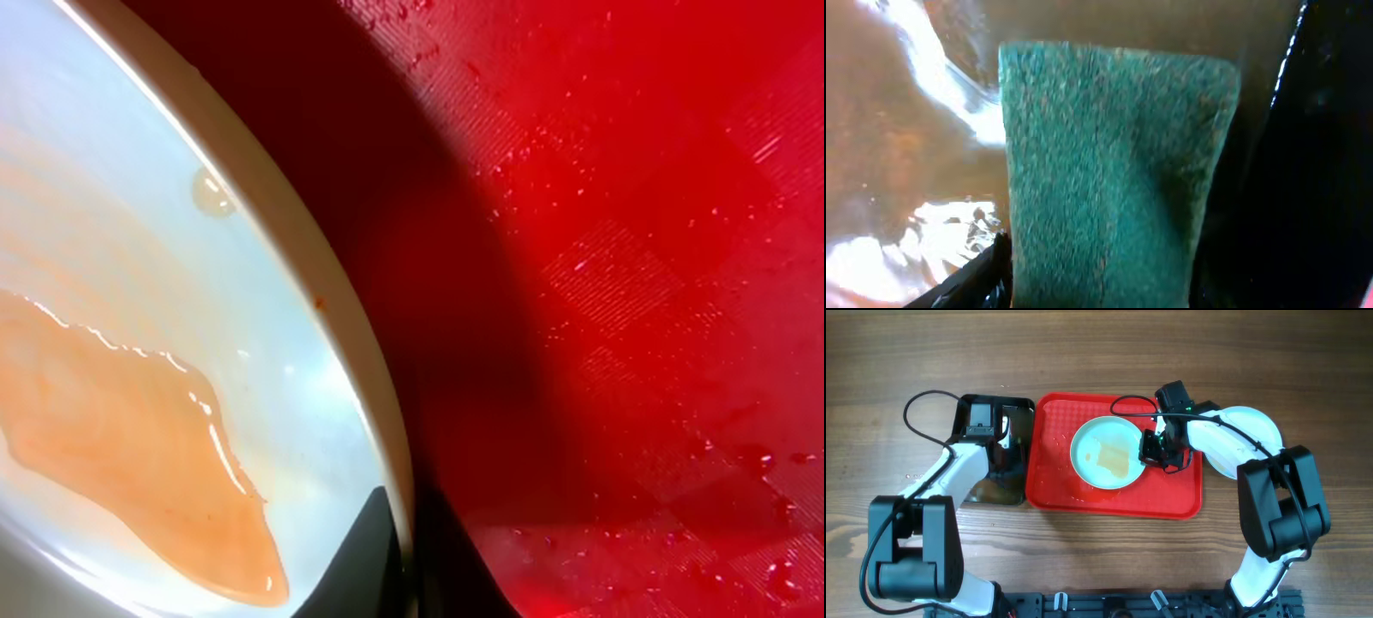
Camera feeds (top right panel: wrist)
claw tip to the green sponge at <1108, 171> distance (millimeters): 39
